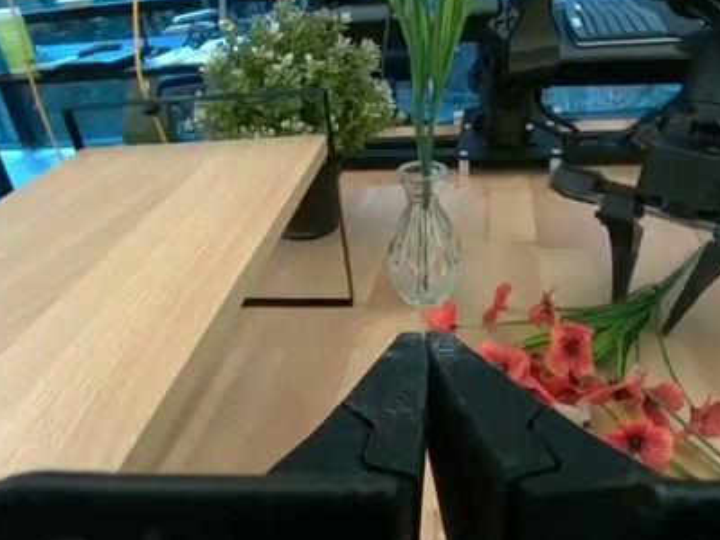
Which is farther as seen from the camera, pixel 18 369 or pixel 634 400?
pixel 634 400

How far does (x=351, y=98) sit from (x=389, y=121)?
47mm

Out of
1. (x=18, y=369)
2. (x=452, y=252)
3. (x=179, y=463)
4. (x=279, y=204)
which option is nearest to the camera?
(x=18, y=369)

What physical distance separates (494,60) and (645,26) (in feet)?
1.499

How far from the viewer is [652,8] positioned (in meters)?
1.046

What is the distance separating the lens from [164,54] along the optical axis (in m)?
1.898

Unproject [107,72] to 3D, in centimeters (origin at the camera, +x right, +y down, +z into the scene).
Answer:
(-82.3, -64.2, 187.1)

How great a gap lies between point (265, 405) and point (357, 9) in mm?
820

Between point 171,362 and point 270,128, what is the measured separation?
322 millimetres

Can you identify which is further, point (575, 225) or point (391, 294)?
point (575, 225)

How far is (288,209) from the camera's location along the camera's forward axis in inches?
13.03

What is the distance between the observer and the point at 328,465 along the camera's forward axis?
0.199 feet

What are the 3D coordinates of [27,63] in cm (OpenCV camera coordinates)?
(-114.0, -70.7, 196.5)

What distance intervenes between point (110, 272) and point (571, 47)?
88.0 centimetres

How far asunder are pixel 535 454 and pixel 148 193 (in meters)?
0.333

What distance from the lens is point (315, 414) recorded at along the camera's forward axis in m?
0.391

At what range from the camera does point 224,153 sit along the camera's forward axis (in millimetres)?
403

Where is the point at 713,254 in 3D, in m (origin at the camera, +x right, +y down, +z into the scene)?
(0.233, -0.010, 0.383)

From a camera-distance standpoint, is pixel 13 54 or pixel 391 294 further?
pixel 13 54

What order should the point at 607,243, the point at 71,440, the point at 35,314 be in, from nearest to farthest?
the point at 71,440
the point at 35,314
the point at 607,243

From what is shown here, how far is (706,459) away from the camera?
1.074ft

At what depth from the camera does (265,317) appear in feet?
1.624

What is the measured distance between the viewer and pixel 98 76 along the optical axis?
1.882m
